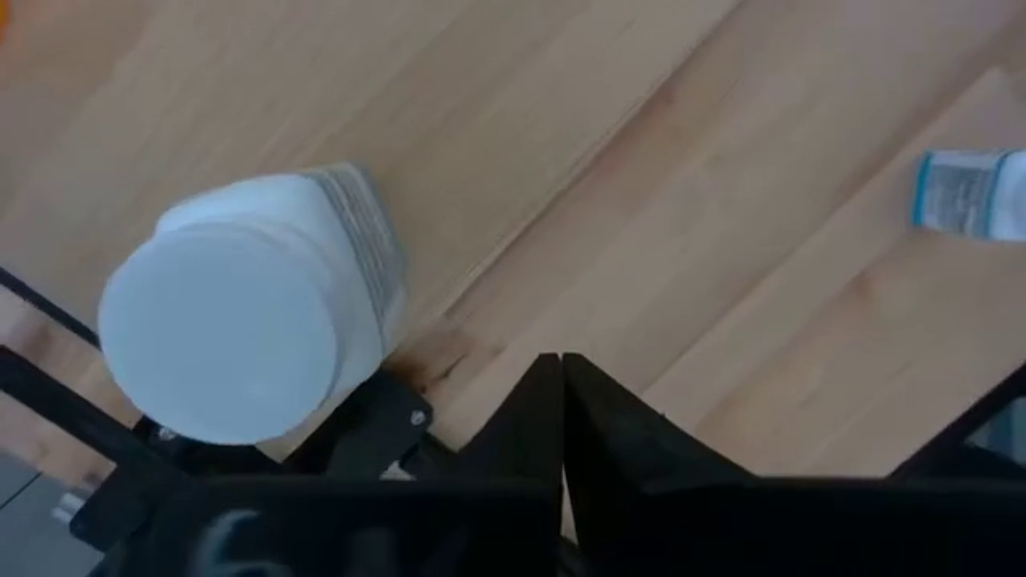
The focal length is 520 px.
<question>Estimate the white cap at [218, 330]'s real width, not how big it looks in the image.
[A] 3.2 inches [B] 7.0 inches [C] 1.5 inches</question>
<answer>C</answer>
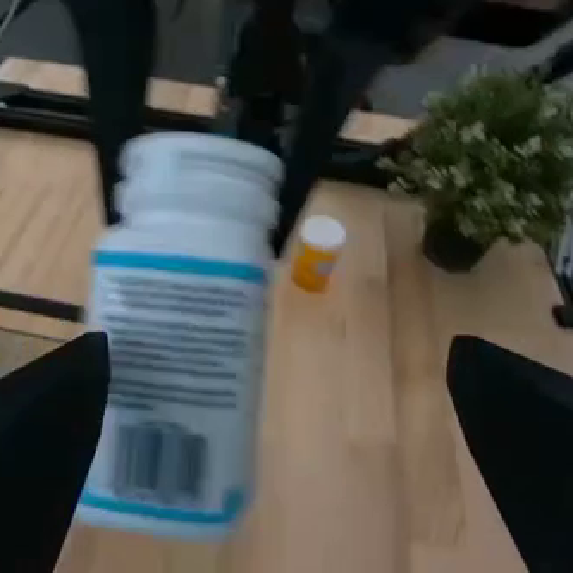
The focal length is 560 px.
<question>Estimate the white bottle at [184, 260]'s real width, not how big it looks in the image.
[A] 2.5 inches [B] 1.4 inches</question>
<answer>B</answer>
